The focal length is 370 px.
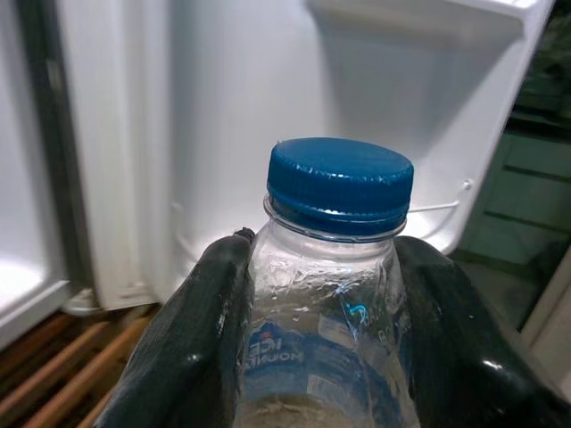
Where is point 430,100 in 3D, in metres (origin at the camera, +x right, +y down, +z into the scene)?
(0.143, -0.114, 0.365)

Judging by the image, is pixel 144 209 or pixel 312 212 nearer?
pixel 312 212

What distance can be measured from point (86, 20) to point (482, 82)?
335 mm

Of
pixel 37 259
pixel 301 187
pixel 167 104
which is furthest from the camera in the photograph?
pixel 37 259

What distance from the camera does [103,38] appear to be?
235 millimetres

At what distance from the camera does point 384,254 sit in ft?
0.258

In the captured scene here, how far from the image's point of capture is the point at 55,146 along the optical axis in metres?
0.308

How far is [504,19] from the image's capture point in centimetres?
30.7

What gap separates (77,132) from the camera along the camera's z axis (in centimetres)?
28.0

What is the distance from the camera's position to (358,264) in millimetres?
79

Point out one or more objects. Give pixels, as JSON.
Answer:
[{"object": "water bottle", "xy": [332, 312]}]

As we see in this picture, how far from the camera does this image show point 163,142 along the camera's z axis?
25.7cm

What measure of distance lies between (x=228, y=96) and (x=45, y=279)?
237 millimetres

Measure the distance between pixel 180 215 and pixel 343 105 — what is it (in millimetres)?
176

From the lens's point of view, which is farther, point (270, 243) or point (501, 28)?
point (501, 28)

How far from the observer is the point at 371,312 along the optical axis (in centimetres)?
7.9

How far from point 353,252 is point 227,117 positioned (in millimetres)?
238

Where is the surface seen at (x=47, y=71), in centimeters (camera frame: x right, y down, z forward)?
(-18.4, -10.8, 27.5)
